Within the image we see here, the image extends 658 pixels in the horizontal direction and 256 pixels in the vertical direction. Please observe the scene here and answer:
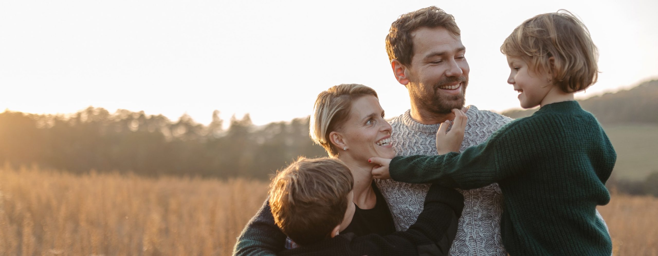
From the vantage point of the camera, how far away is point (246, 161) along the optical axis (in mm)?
21391

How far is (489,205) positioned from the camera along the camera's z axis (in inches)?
95.9

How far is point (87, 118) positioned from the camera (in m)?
19.4

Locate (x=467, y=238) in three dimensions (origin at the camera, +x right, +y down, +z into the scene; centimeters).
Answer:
(73, 58, 243)

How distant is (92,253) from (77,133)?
677 inches

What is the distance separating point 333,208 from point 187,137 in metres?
20.1

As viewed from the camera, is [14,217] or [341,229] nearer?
[341,229]

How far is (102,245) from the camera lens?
4.91m

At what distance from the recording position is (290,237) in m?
2.00

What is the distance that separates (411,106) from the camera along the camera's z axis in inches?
119

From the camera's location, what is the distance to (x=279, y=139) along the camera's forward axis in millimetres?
21922

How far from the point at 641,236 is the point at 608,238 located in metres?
5.06

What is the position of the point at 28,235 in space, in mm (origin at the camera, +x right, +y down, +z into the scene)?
(-3109, 1115, 4758)

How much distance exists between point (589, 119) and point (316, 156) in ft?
4.39

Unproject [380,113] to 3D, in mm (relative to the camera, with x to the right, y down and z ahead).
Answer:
(298, -83, 2686)

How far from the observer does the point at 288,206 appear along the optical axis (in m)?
1.93

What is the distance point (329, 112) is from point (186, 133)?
19414 mm

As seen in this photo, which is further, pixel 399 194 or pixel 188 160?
pixel 188 160

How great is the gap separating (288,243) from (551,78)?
55.7 inches

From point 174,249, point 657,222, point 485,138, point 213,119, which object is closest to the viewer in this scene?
point 485,138

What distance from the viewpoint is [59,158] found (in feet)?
63.1

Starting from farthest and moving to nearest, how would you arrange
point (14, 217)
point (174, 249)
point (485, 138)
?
point (14, 217) > point (174, 249) > point (485, 138)

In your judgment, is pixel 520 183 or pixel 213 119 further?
pixel 213 119
